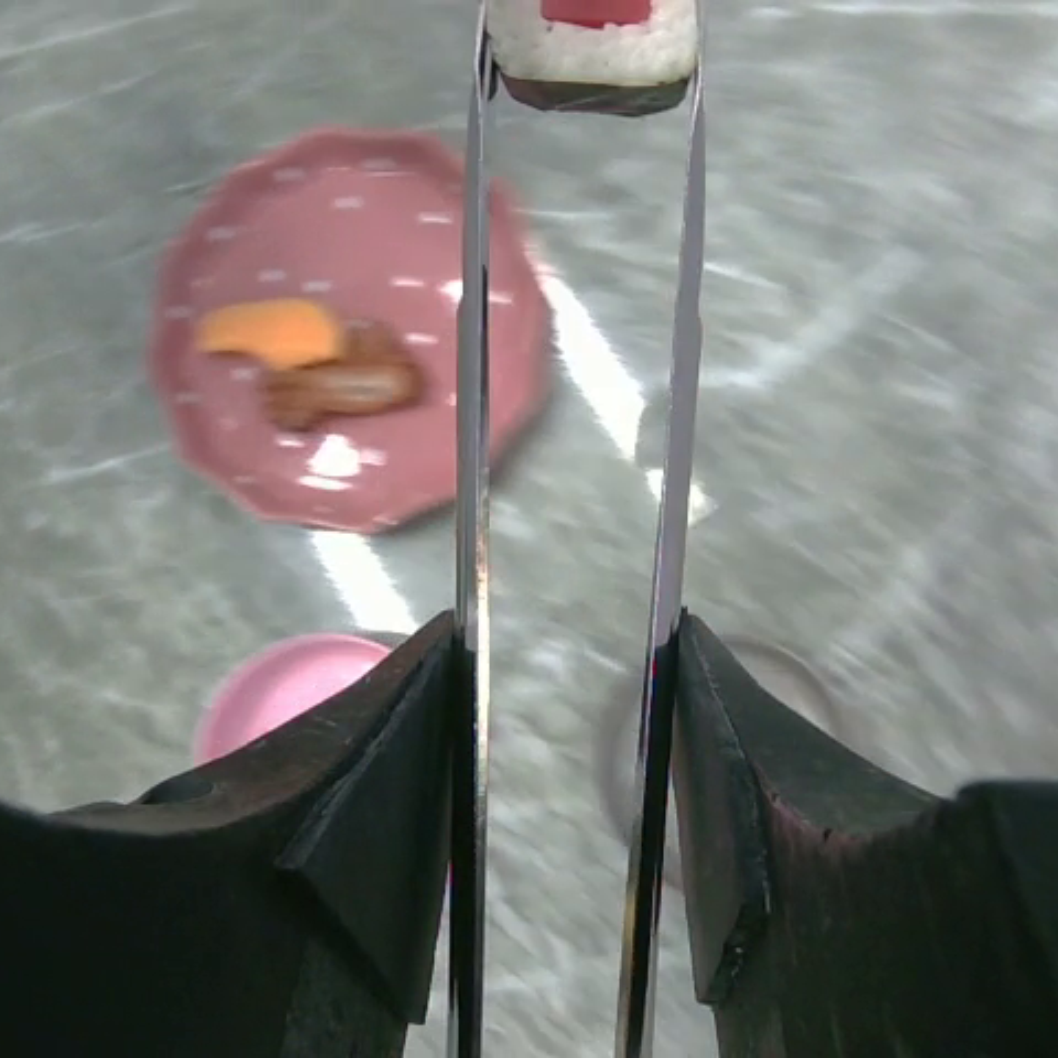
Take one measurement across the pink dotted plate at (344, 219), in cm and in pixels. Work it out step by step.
Actual size ≈ 18.9 cm
Opposite edges: (297, 521), (310, 133)
Size in the image = √((310 − 297)² + (521 − 133)²) = 388 px
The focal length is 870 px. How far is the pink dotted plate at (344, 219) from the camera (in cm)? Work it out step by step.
Distance = focal length × actual size ÷ size in the image = 870 × 18.9 ÷ 388 = 42.4 cm
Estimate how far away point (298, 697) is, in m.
0.401
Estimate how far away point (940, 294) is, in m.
0.401
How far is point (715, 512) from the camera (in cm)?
40.3
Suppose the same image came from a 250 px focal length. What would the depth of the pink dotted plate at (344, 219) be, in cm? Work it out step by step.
Distance = focal length × actual size ÷ size in the image = 250 × 18.9 ÷ 388 = 12.2 cm
